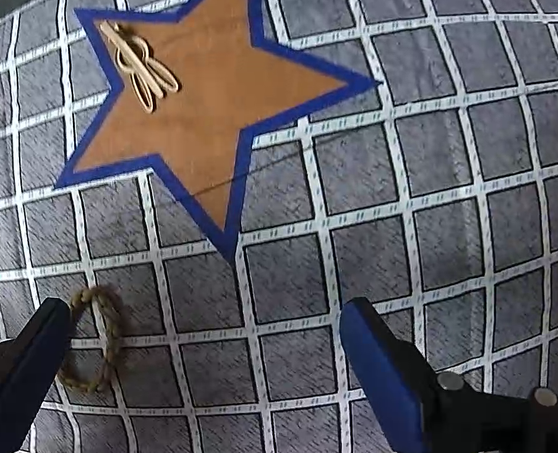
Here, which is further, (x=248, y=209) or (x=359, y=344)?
(x=248, y=209)

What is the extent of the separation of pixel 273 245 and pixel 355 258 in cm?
3.8

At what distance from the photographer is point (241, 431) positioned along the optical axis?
0.178 m

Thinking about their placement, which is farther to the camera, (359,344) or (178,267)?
(178,267)

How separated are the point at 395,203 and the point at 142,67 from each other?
138 mm

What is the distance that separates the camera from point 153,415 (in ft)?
0.595

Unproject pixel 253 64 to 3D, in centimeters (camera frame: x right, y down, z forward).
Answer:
(-1.0, -7.6, 16.7)

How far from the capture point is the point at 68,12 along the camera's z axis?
0.170m

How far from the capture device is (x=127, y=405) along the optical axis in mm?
181

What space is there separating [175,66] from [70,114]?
0.065 metres

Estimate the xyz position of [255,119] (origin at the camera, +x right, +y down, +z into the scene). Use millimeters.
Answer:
(-10, -48, 168)

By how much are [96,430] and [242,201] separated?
16.2 centimetres

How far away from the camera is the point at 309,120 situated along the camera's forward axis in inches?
6.54

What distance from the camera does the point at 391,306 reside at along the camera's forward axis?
0.169 meters

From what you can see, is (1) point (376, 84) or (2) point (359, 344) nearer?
(2) point (359, 344)

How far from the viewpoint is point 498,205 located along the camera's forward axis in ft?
0.533

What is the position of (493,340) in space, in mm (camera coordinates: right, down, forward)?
(113, 59, 167)

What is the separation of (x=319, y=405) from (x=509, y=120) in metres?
0.167

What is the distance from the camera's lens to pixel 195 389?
7.01 inches

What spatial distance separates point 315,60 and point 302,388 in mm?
155

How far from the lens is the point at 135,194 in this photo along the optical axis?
174 millimetres
